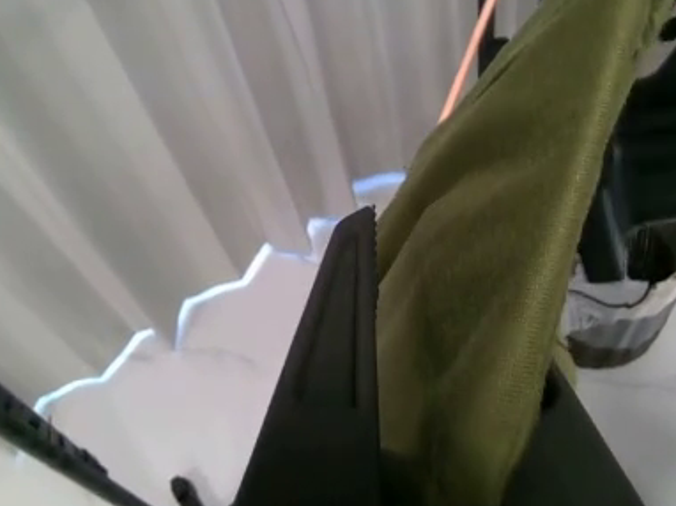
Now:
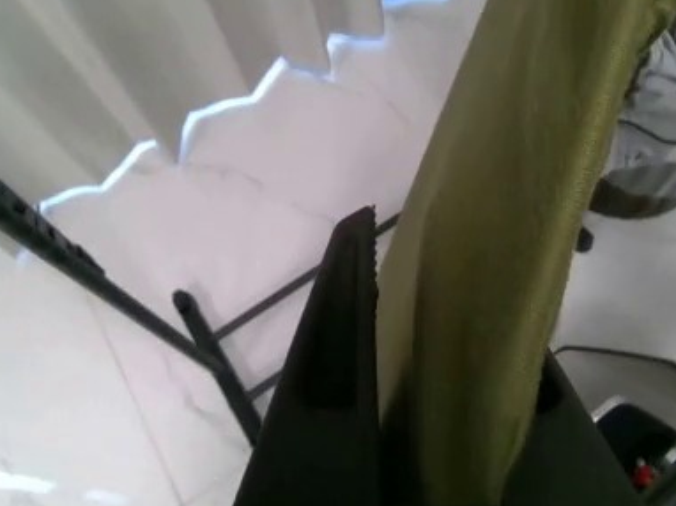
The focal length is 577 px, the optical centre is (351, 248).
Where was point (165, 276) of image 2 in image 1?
[163, 465]
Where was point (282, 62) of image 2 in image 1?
[268, 247]
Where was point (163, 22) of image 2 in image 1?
[160, 225]
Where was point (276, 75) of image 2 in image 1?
[264, 259]
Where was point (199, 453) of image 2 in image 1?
out of view
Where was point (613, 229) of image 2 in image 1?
[588, 377]
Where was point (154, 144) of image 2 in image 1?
[152, 332]
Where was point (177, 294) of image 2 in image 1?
[175, 481]
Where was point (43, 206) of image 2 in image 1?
[43, 402]
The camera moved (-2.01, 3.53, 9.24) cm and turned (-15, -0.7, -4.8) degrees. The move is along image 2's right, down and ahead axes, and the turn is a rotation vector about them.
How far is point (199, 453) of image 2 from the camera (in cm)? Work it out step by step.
Match in image 1: out of view, so can't triangulate
Depth ≈ 104.7 cm
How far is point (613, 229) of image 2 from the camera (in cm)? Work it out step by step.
Match in image 1: (588, 377)
Lens distortion: small
With the camera's turn undone = (588, 377) rotated by (15, 0.7, 4.8) degrees = (584, 243)
Shift in x = 584 - 613 = -29 px
Pixels from centre = 584 - 351 = 233 px
Depth = (focal length · move right - pixels from centre · move ahead) / shift = (577 · (-2.01) - 233 · 9.24) / (-29) = (-1159.77 - 2152.92) / (-29) = -3312.69 / (-29) = 114.2 cm
